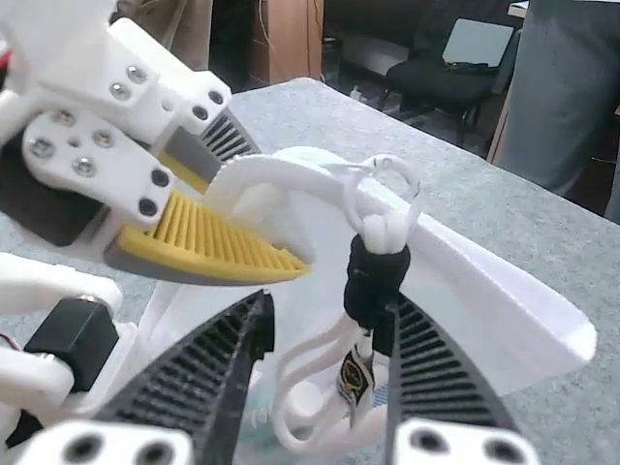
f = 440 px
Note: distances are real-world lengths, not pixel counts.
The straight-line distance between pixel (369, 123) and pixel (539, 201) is 11 inches.
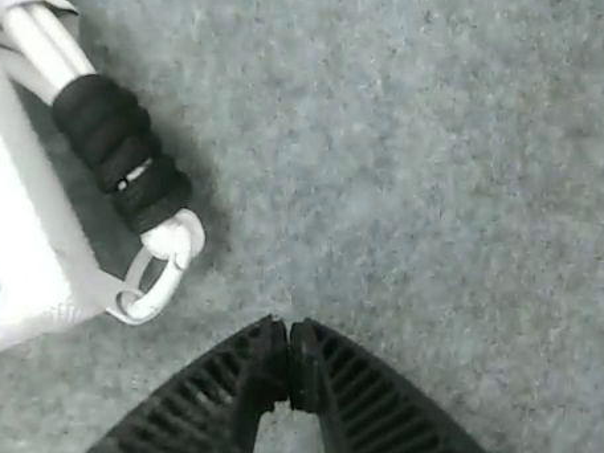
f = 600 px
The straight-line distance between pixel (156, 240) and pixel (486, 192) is 3 inches.
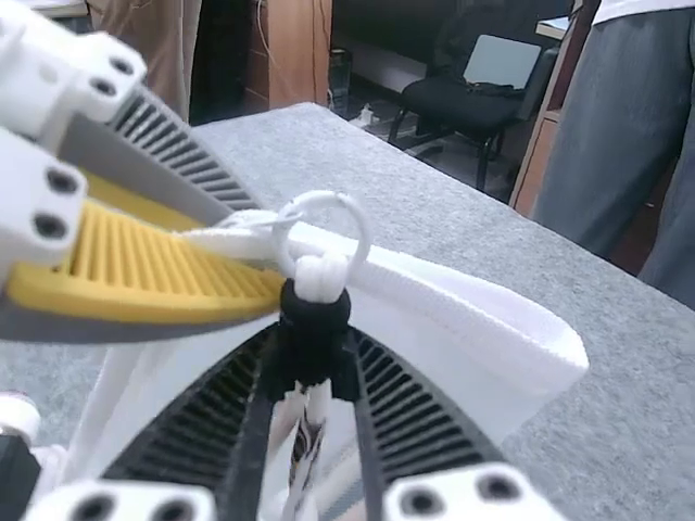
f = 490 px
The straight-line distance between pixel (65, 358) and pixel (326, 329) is 13 inches.
